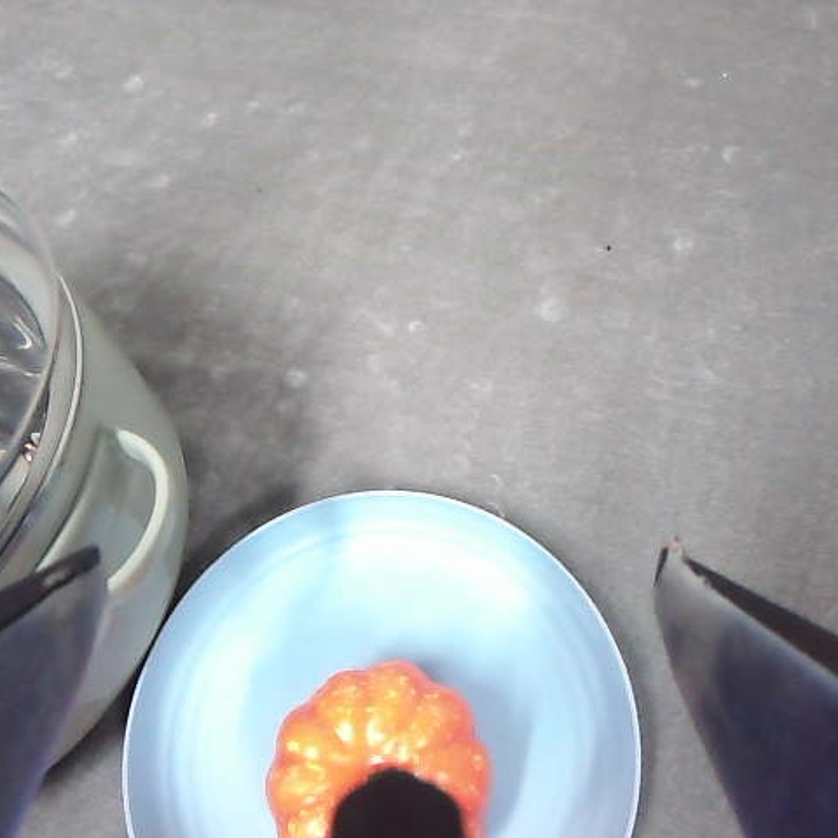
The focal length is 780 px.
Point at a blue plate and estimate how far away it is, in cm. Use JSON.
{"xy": [357, 580], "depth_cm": 36.0}
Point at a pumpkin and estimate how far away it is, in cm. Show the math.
Location: (383, 716)
Opposite edges: (276, 749), (484, 749)
Size in the image = 484 - 276 = 208 px
Actual size ~ 7.3 cm
Depth = focal length * actual size / size in the image = 780 * 7.3 / 208 = 27.4 cm
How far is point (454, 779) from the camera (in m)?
0.266
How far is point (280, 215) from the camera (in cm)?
49.5
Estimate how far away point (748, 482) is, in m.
0.368
